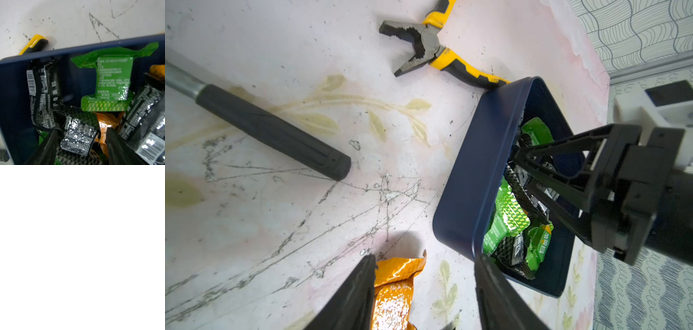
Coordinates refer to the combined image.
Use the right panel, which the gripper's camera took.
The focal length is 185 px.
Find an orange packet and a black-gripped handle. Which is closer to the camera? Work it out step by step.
Orange packet: at (393, 285), depth ≈ 14.5 cm
Black-gripped handle: at (270, 129), depth ≈ 10.7 cm
Depths: 10.7 < 14.5
Closer to the camera: black-gripped handle
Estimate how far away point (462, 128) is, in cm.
21.1
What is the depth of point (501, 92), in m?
0.204
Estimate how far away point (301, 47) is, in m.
0.125
